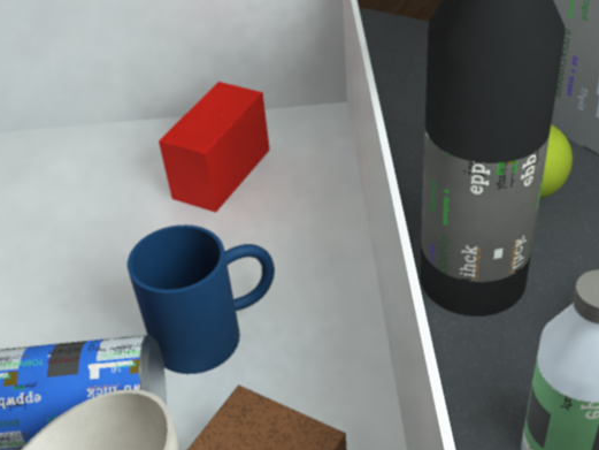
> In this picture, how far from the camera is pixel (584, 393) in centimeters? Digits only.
49.7
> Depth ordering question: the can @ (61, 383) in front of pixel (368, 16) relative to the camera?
Yes
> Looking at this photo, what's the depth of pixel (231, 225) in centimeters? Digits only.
78.4
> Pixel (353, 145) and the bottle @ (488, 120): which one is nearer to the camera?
bottle @ (488, 120)
